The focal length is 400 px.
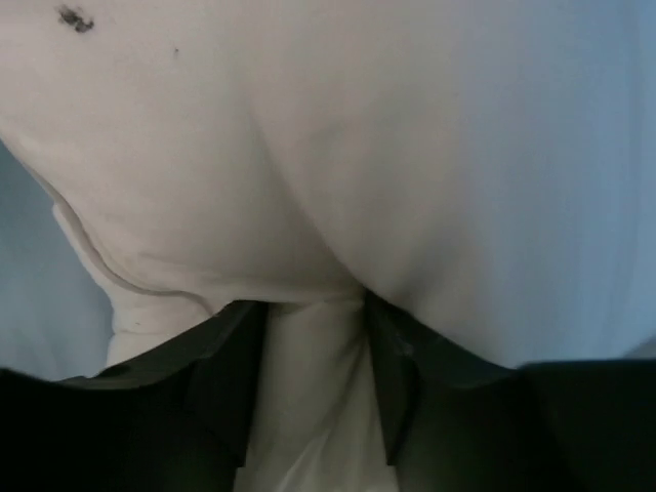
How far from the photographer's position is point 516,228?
12.2 centimetres

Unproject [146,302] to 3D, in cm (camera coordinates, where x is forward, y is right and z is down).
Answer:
(13.2, -6.1, 1.7)

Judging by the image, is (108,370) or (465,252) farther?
(465,252)

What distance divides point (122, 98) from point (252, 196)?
47mm

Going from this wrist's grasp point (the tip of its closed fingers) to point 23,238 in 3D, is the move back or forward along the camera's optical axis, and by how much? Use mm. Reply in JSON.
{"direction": "forward", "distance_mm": 44}

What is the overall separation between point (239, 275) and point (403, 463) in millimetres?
75

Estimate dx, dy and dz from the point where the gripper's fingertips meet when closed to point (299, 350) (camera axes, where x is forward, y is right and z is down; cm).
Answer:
(-1.9, -0.4, 1.6)

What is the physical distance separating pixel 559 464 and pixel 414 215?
0.299ft

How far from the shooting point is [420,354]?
83 mm

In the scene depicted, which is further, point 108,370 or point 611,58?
point 611,58

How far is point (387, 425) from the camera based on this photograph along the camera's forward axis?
0.340 ft

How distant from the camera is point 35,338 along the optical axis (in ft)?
0.643

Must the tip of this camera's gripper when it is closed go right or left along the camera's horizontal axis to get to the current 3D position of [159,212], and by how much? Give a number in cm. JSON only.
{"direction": "left", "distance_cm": 4.7}

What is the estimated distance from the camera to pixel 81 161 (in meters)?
0.123

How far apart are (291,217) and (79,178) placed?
0.068m

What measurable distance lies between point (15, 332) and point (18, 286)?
0.073 ft

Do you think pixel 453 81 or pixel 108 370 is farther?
pixel 453 81

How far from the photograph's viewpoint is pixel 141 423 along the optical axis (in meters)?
0.055

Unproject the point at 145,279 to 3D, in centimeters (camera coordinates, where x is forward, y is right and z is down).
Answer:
(13.0, -6.1, 0.9)

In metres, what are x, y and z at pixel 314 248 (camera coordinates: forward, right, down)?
(0.127, -0.005, -0.001)

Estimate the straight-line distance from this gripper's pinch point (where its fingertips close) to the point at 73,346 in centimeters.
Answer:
14.3

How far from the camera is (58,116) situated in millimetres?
120

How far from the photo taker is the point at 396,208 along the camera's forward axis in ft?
0.394

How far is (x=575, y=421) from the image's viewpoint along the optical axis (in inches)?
1.21

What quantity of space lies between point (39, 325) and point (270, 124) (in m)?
0.167
